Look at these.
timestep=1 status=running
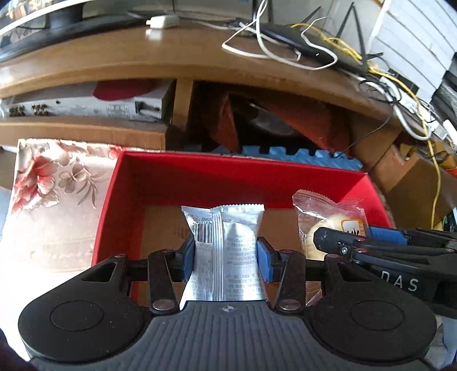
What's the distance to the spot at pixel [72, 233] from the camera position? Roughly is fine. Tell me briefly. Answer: It's 7in away.
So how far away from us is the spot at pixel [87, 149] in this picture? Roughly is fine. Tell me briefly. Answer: I'd estimate 9in.
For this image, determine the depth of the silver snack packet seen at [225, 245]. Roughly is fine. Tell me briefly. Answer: Around 5in.
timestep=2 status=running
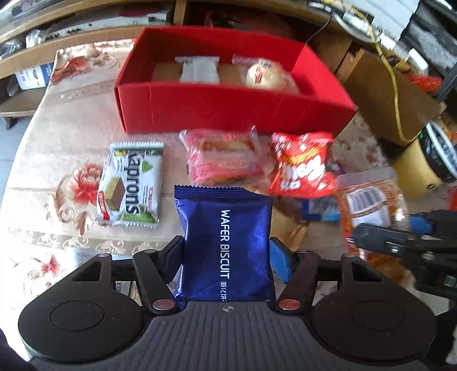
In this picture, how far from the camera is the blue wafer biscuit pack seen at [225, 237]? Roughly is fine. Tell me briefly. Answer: Estimated at 6in.
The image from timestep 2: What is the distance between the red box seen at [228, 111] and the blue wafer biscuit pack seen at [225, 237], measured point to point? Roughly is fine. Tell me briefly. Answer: That's roughly 5in.
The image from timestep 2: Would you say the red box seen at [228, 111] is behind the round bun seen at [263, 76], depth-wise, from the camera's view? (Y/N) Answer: N.
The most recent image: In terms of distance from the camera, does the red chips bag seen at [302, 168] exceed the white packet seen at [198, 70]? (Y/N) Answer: N.
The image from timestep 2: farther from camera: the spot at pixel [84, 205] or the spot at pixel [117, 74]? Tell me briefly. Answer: Looks like the spot at pixel [117, 74].
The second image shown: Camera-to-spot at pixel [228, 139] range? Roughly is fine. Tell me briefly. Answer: Estimated at 9in.
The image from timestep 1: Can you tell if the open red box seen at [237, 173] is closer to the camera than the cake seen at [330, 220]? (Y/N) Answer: N.
